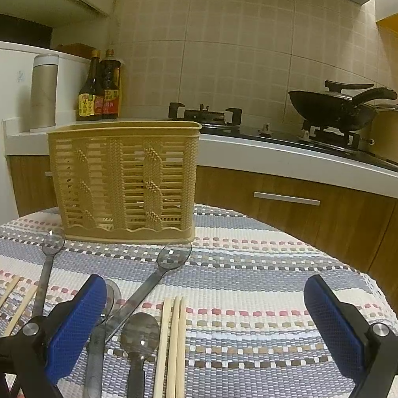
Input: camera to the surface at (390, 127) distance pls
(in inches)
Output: It's about 26.9 in away.
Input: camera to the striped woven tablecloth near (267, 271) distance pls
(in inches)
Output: It's about 10.5 in away.
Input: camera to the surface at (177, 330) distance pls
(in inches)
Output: It's about 7.3 in away.
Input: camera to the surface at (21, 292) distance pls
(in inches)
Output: It's about 7.7 in away.
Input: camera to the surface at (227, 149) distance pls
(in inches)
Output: It's about 16.7 in away.
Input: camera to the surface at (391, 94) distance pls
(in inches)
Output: It's about 13.7 in away.
